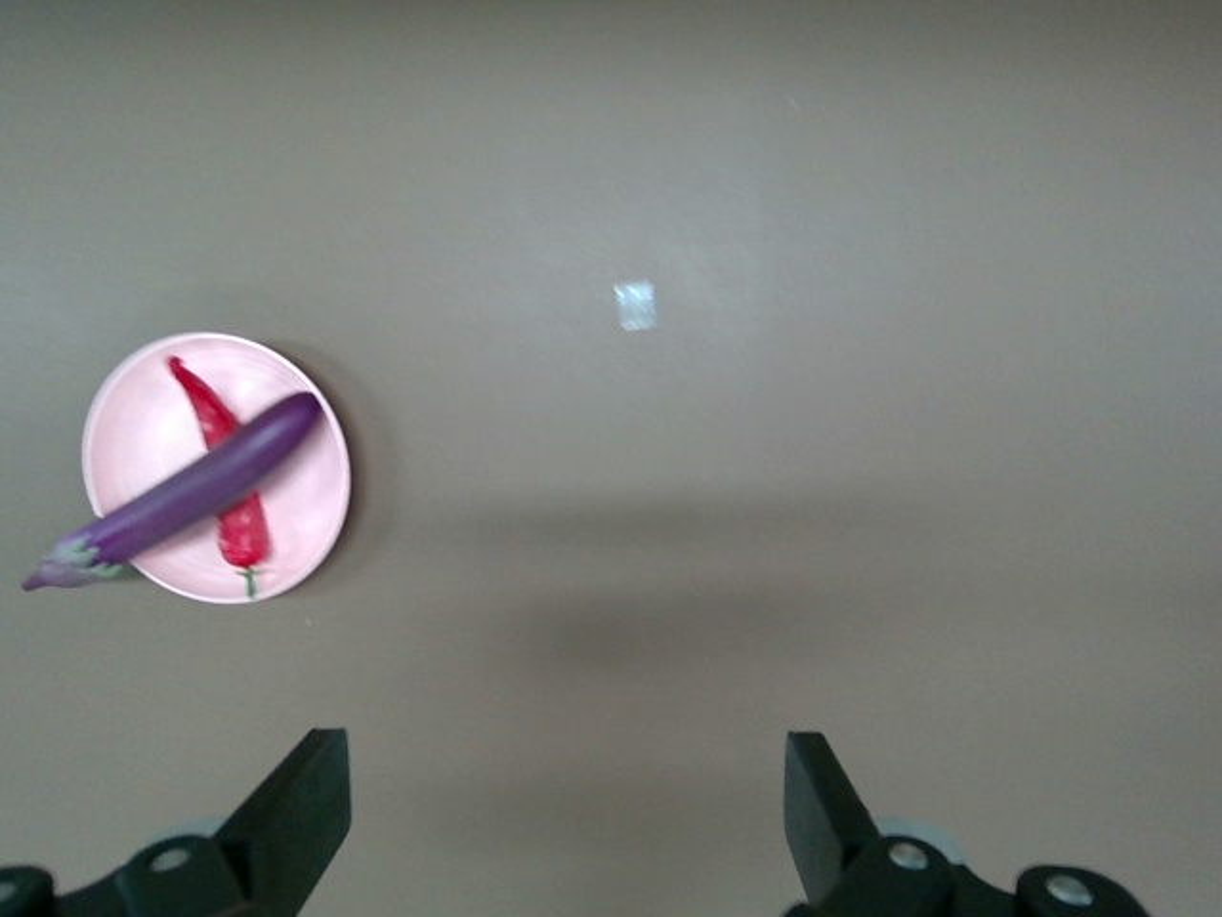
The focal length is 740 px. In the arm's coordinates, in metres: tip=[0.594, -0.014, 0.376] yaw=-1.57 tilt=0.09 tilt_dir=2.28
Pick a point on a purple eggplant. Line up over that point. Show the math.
Purple eggplant: at (210, 486)
Spot straight below the gripper: (639, 474)
Error right in the picture ≈ -0.296 m
Error up in the picture ≈ 0.002 m
Picture right, in the arm's axes = (cos(yaw), sin(yaw)) = (cos(-1.57), sin(-1.57)) = (0.001, -1.000)
Picture up, in the arm's axes = (-sin(yaw), cos(yaw)) = (1.000, 0.001)
Move = error right * picture right + error up * picture up = -0.296 * (0.001, -1.000) + 0.002 * (1.000, 0.001) = (0.002, 0.296) m
New position = tip + move = (0.594, -0.014) + (0.002, 0.296) = (0.596, 0.282) m
Length of the move = sqrt(0.002^2 + 0.296^2) = 0.296 m
Already lined up (within 0.02 m)? 0.296 >= 0.02, so no
